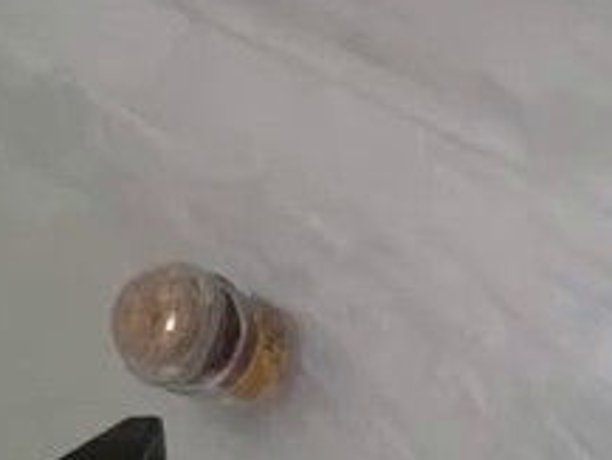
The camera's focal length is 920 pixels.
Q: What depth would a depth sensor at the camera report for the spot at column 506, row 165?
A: about 30.2 centimetres
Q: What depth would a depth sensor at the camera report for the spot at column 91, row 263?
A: about 37.4 centimetres
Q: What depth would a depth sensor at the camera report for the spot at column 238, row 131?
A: about 35.9 centimetres
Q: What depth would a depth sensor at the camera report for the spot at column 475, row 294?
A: about 29.3 centimetres
